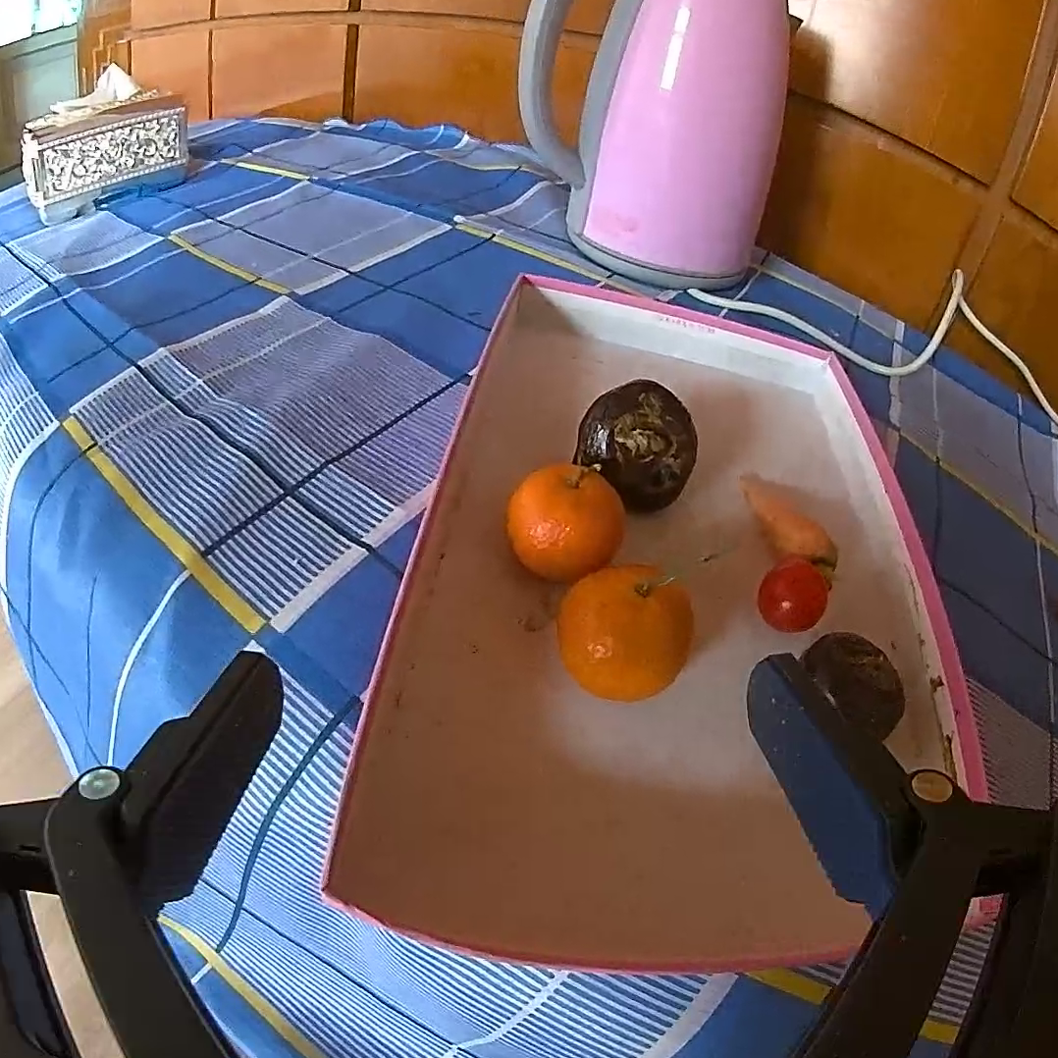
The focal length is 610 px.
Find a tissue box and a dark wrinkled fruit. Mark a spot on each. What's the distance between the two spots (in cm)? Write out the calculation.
Tissue box: at (107, 154), depth ≈ 41.0 cm
Dark wrinkled fruit: at (642, 444), depth ≈ 21.4 cm
Gap in the image plane ≈ 52.2 cm
Depth gap = 41.0 − 21.4 = 19.6 cm
Distance = √(gap in the image plane² + depth gap²) = √(52.2² + 19.6²) = 55.8 cm
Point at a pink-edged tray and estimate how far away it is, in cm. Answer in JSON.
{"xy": [411, 586], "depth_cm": 16.7}
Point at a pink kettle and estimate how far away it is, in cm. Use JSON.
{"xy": [676, 125], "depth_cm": 32.6}
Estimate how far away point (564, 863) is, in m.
0.138
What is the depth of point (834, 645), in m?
0.171
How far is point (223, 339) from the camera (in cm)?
29.3
